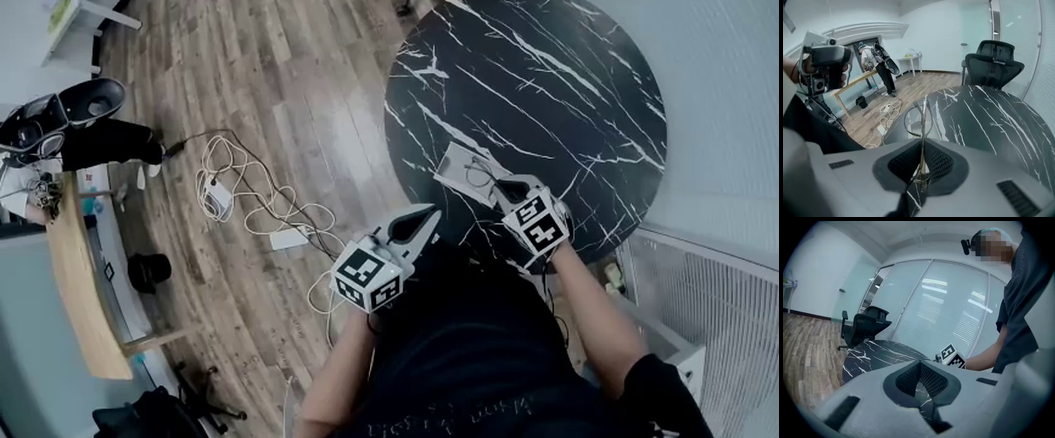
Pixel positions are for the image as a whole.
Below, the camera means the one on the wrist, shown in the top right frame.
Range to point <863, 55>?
116.7 cm
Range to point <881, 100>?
184.2 cm
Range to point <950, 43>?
175.0 cm
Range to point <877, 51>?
127.1 cm
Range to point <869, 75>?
150.7 cm
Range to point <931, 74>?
262.5 cm
